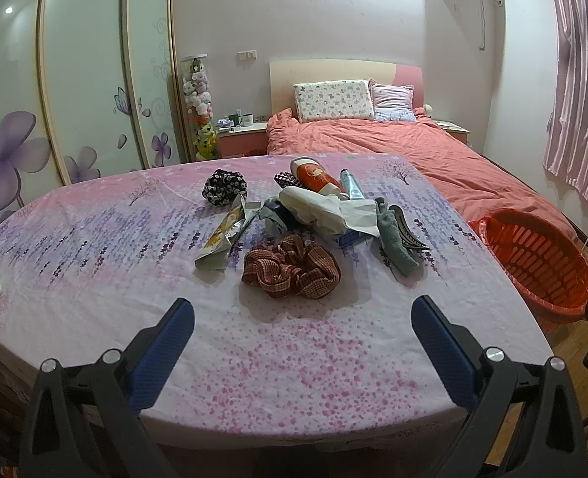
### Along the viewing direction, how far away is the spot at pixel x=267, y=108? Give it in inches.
The depth is 87.3 in.

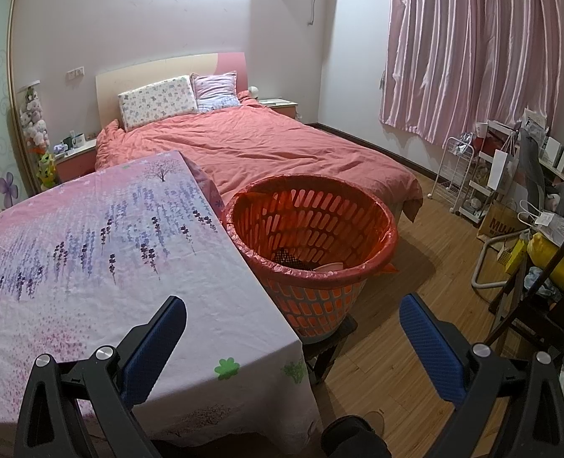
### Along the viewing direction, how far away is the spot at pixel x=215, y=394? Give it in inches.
The depth is 8.0 in.

